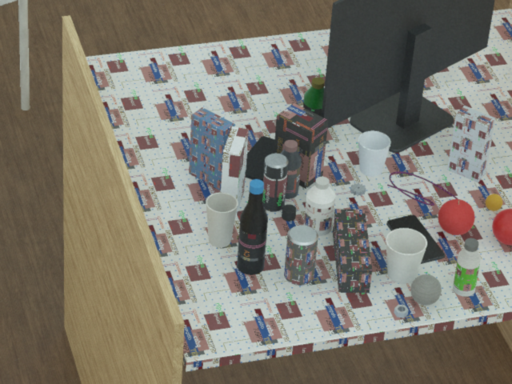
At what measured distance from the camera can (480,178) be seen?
438.1 centimetres

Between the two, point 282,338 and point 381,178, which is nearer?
point 282,338

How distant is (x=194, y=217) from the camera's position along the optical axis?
4219mm

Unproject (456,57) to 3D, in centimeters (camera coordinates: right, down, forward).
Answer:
(48.8, -32.8, 456.0)

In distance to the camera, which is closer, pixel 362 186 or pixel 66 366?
pixel 362 186

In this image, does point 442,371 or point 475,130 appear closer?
point 475,130

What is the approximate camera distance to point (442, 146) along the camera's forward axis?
448.2cm

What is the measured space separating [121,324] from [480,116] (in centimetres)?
96.2

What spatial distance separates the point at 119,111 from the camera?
4513 millimetres

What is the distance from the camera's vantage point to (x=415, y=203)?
430.4 centimetres

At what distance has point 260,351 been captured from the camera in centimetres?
389.7

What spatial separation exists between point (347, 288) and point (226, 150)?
406 millimetres

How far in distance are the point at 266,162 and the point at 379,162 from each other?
0.312 m

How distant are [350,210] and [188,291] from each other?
0.421m

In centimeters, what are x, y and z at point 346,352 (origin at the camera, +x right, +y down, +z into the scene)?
(25.4, 44.9, 524.2)

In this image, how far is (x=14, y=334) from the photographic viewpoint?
205.55 inches

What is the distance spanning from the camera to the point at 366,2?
418.2cm

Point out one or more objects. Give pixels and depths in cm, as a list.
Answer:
- cup (221, 218): 407.8 cm
